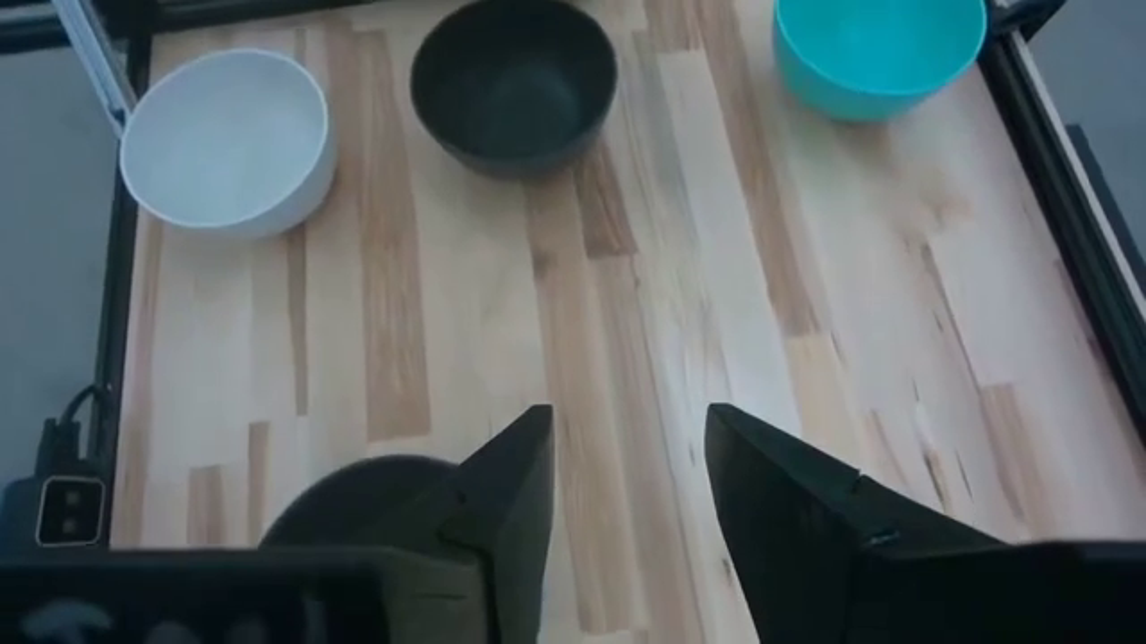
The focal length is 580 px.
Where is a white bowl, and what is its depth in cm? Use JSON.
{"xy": [228, 154], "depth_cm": 47.8}
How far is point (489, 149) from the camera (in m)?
0.47
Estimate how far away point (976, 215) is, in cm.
45.5
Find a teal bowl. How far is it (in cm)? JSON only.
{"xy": [869, 52], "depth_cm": 47.5}
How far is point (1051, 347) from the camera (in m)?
0.42
